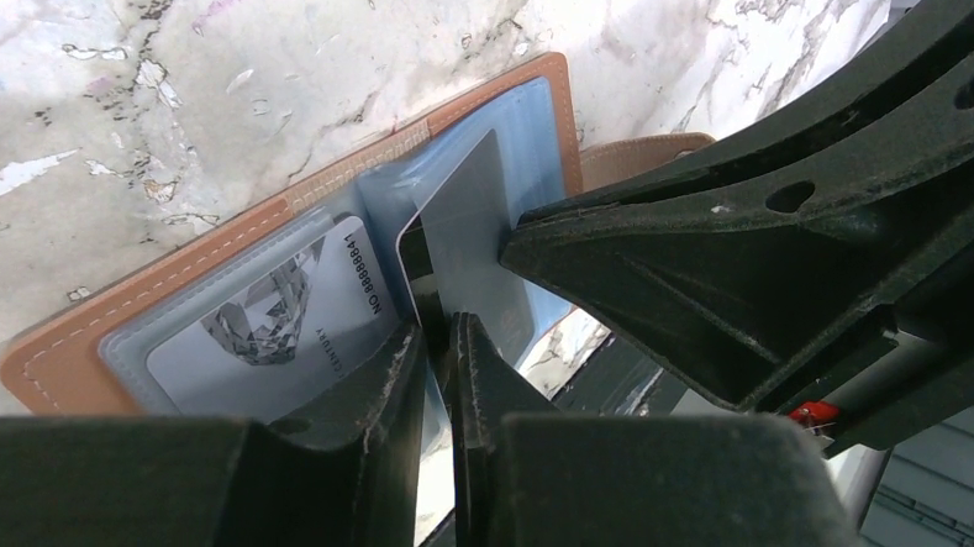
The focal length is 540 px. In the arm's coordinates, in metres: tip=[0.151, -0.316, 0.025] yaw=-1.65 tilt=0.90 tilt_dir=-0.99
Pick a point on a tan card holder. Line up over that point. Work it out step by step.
Tan card holder: at (53, 373)
Spot straight below the gripper: (438, 322)
Offset right in the picture ≈ -0.084 m
Offset up in the picture ≈ 0.017 m (as if seen from straight overhead; perspective puts the point's pixel below the landing spot)
Picture right, in the arm's axes = (cos(yaw), sin(yaw)) = (cos(-1.65), sin(-1.65)) = (-0.079, -0.997)
Picture up, in the arm's axes = (-sin(yaw), cos(yaw)) = (0.997, -0.079)
Move = offset right · picture right + offset up · picture up = -0.084 · (-0.079, -0.997) + 0.017 · (0.997, -0.079) = (0.024, 0.082) m
Target = tip + move = (0.151, -0.316) + (0.024, 0.082) = (0.175, -0.234) m
Length of the move = √(0.024² + 0.082²) = 0.085 m
Already lined up (within 0.02 m)? 0.085 ≥ 0.02, so no
